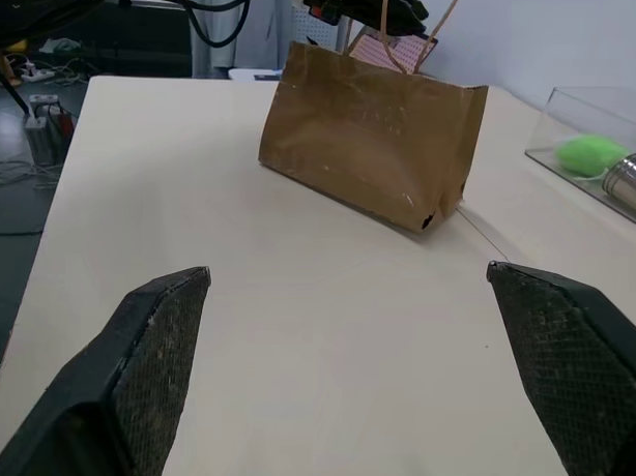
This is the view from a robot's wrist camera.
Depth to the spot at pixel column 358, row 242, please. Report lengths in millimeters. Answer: 353mm.
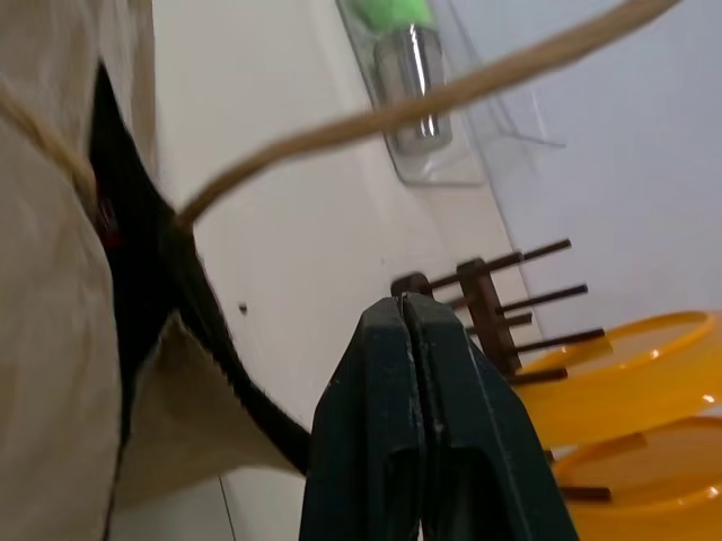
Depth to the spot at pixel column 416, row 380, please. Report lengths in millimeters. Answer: 67mm.
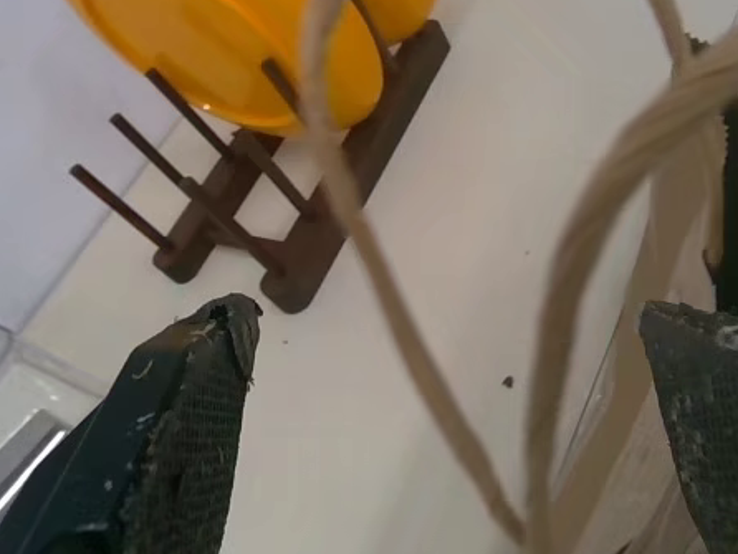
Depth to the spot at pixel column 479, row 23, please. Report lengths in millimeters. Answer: 417mm.
